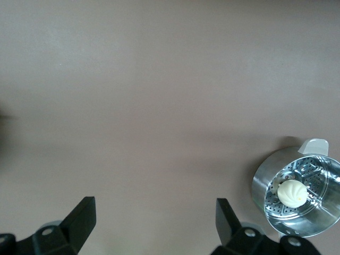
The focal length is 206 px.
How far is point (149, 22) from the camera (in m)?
0.487
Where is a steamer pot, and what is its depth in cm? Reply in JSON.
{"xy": [267, 179], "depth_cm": 52.1}
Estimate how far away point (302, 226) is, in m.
0.585
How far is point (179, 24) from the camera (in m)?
0.492
